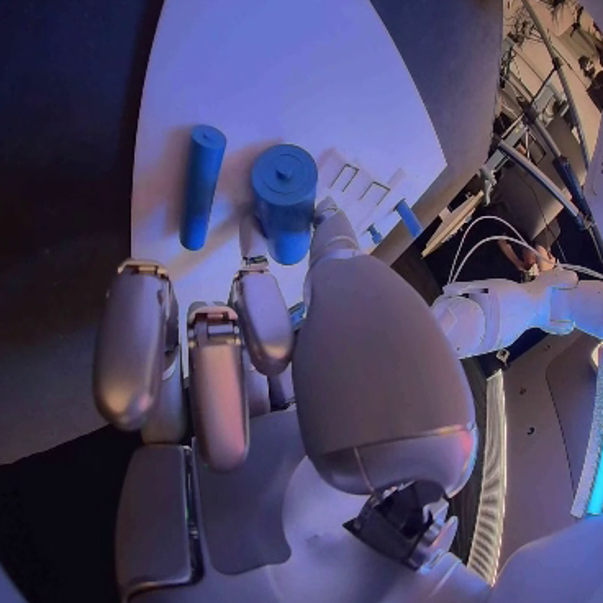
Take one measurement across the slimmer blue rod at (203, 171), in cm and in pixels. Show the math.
Actual size ≈ 5.0 cm
Opposite edges: (194, 250), (209, 126)
Size in the image = sqrt((209 - 194)^2 + (250 - 126)^2) = 125 px
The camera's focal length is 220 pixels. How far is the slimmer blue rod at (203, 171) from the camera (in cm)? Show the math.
Depth = focal length * actual size / size in the image = 220 * 5.0 / 125 = 8.8 cm
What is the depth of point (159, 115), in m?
0.064
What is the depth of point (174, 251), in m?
0.119
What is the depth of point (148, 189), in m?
0.082
